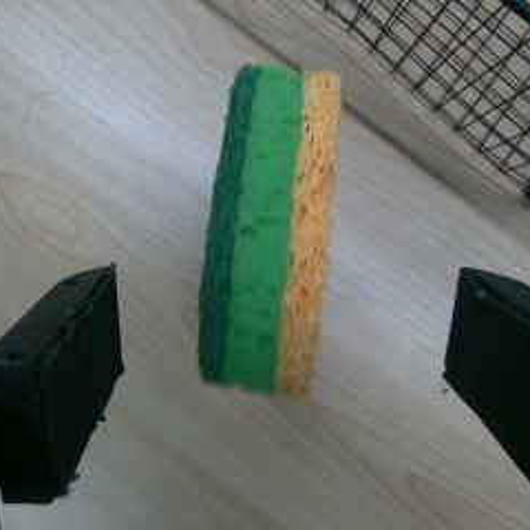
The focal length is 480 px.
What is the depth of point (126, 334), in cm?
20.1
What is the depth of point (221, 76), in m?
0.211
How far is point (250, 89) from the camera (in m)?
0.113
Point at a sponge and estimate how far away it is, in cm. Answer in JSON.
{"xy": [268, 232], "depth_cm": 10.3}
